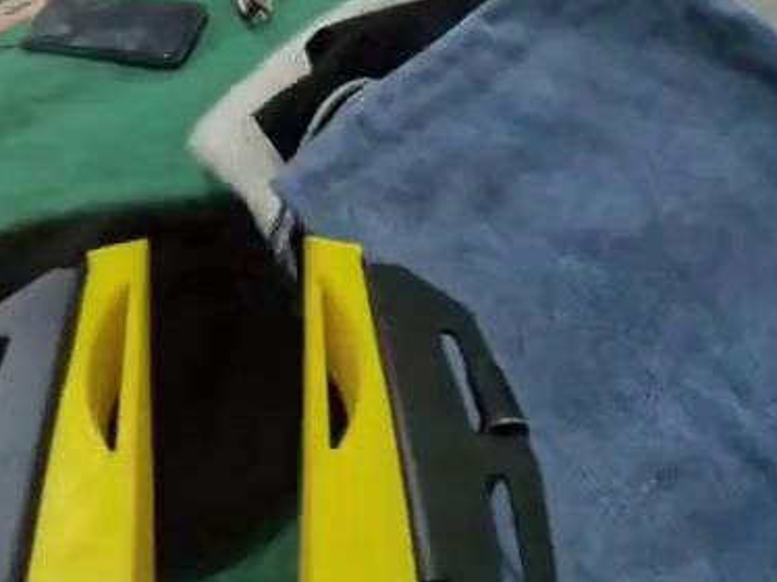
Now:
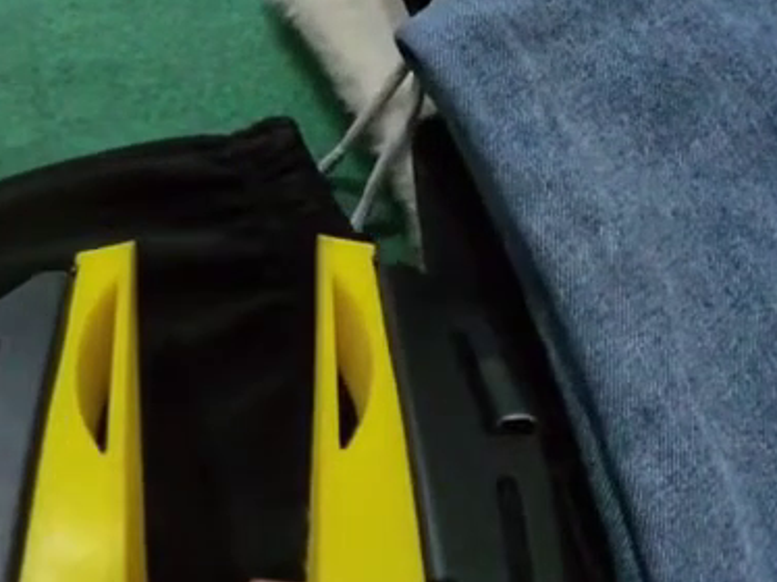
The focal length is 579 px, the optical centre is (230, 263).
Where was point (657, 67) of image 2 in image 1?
[412, 171]
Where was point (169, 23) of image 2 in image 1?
[143, 190]
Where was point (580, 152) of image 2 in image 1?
[370, 230]
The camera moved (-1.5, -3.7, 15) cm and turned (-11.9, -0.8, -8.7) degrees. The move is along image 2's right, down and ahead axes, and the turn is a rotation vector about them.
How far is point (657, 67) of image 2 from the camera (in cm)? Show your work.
Same point in image 1: (412, 171)
Lens distortion: too large to triangulate
Depth ≈ 14.6 cm
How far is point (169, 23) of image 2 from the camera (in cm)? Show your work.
Same point in image 1: (143, 190)
Lens distortion: too large to triangulate
Depth ≈ 28.5 cm
